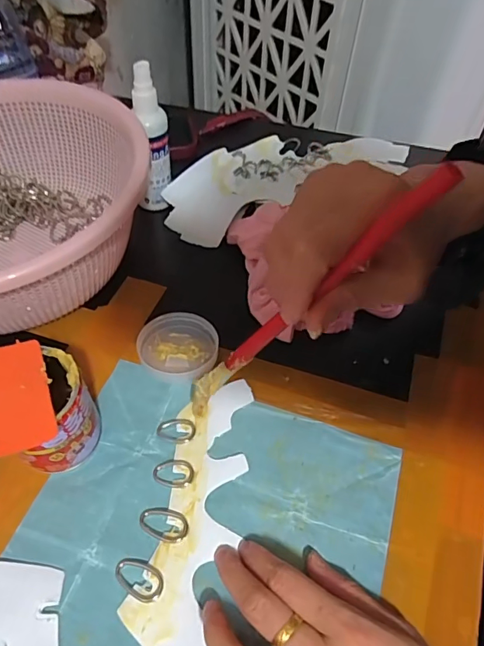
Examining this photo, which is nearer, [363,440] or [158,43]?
[363,440]

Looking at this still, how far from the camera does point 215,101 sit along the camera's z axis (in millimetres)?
944

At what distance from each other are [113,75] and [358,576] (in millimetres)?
870

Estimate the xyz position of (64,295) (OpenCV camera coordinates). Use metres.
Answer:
(-0.144, -0.019, 0.351)

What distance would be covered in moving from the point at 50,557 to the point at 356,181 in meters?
0.28

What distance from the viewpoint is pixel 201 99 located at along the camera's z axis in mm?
980

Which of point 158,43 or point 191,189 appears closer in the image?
point 191,189

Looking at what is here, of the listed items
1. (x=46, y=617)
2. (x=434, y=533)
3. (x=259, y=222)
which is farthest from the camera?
(x=259, y=222)

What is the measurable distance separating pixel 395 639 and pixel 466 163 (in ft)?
0.92

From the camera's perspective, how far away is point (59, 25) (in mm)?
561

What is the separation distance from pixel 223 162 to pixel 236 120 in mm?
118

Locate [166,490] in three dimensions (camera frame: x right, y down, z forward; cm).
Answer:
(-5.5, 12.0, 29.9)

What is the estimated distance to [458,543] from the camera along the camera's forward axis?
0.951 ft

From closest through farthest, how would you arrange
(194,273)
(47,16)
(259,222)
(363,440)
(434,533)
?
1. (434,533)
2. (363,440)
3. (259,222)
4. (194,273)
5. (47,16)

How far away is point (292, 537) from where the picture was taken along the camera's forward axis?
0.28 metres

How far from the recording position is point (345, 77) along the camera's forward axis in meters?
0.76

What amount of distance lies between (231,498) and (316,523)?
2.29 inches

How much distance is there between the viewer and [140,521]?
0.926ft

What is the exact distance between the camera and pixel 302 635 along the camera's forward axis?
0.700 ft

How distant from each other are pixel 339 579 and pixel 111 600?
0.460 feet

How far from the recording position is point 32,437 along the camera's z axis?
0.25 meters

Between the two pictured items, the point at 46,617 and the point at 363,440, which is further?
the point at 363,440

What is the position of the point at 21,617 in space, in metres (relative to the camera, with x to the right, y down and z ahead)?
(-0.135, 0.181, 0.238)
